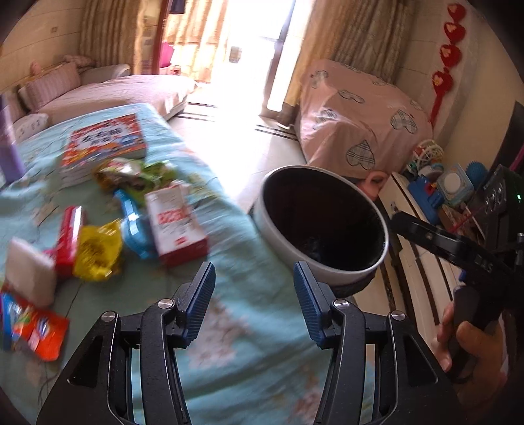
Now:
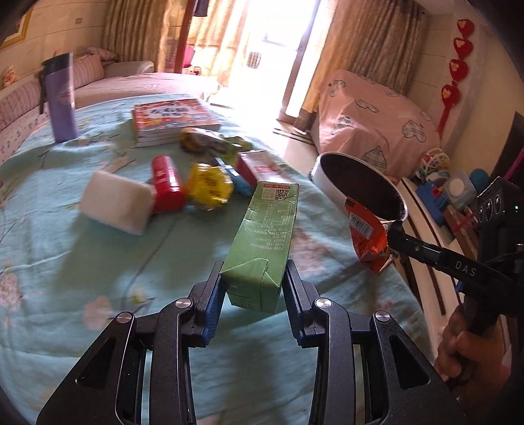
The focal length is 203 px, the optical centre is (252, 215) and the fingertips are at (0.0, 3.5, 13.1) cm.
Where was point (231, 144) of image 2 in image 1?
[147, 178]
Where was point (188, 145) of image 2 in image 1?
[103, 185]
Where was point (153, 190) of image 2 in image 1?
[51, 260]
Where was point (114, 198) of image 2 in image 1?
[23, 271]
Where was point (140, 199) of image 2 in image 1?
[39, 273]
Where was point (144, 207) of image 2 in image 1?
[45, 280]
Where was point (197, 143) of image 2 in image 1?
[110, 181]
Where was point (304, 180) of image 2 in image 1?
[235, 218]
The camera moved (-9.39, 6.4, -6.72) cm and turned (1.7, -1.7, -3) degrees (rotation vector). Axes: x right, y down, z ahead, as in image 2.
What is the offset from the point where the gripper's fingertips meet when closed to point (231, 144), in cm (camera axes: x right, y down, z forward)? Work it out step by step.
Match in image 1: (147, 178)
Lens distortion: too large to triangulate
Estimated depth ≈ 30.8 cm
Right of the camera ≈ -3.3 cm
Down from the camera ≈ -11.2 cm
From the fingertips = (right, down, depth) - fingertips = (-3.3, -11.2, 30.8) - (0.0, 3.5, 13.1) = (-3.3, -14.7, 17.7) cm
Between the fingers? no
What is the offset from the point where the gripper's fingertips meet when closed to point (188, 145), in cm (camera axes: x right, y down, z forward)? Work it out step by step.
Match in image 1: (103, 185)
Lens distortion: too large to triangulate
Estimated depth ≈ 29.1 cm
Right of the camera ≈ -9.9 cm
Down from the camera ≈ -10.8 cm
From the fingertips = (right, down, depth) - fingertips = (-9.9, -10.8, 29.1) - (0.0, 3.5, 13.1) = (-9.9, -14.3, 16.0) cm
Between the fingers? no
